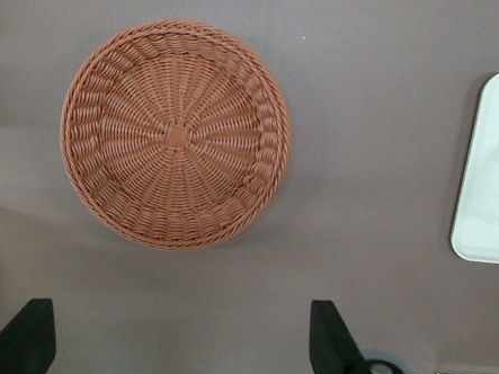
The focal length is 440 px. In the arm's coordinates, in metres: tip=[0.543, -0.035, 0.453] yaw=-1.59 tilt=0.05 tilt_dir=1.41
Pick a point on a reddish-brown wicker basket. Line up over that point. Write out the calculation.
Reddish-brown wicker basket: at (176, 133)
Spot straight below the gripper: (222, 154)
Gap right in the image ≈ -0.063 m
Gap up in the image ≈ 0.029 m
Image right, in the arm's axes = (cos(yaw), sin(yaw)) = (cos(-1.59), sin(-1.59)) = (-0.019, -1.000)
Image up, in the arm's axes = (-sin(yaw), cos(yaw)) = (1.000, -0.019)
Move = gap right × image right + gap up × image up = -0.063 × (-0.019, -1.000) + 0.029 × (1.000, -0.019) = (0.030, 0.062) m
Target = tip + move = (0.543, -0.035) + (0.030, 0.062) = (0.573, 0.027) m
Distance to move = √(0.030² + 0.062²) = 0.069 m
Lined up before the move (within 0.02 m)? 0.069 ≥ 0.02, so no
